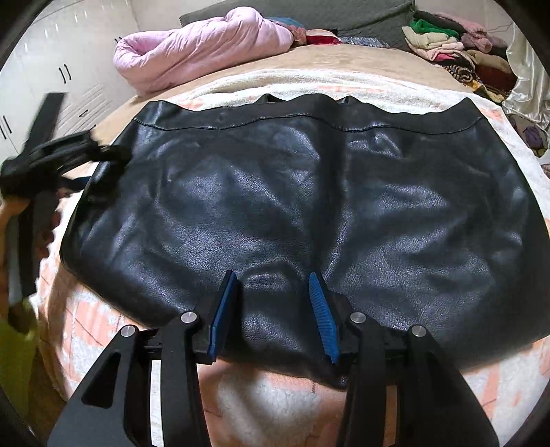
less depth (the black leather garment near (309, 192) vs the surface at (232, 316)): the surface at (232, 316)
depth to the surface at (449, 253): 10 cm
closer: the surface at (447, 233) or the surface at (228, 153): the surface at (447, 233)
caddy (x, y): can't see any caddy
